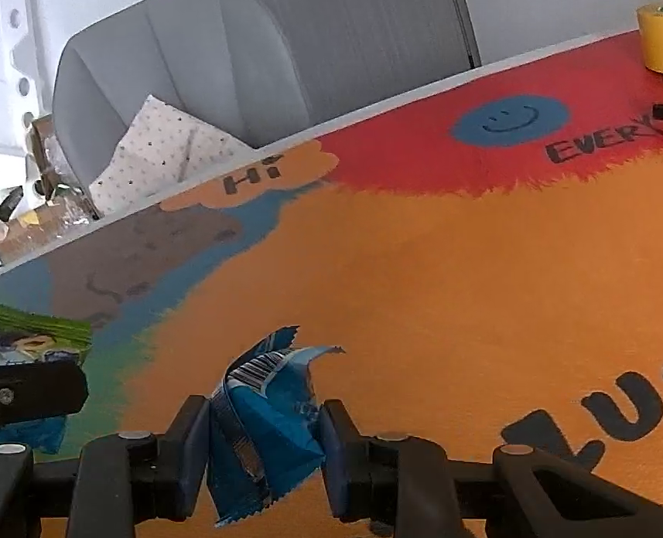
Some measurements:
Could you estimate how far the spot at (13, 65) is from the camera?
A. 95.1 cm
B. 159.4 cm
B.
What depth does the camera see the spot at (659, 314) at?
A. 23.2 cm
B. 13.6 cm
A.
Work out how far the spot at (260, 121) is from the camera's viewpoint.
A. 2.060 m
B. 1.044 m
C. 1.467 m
B.
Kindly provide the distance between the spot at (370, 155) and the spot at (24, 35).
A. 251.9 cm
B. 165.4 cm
B.
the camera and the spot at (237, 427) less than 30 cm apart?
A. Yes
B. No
A.
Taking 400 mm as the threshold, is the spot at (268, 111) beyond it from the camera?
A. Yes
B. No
A.
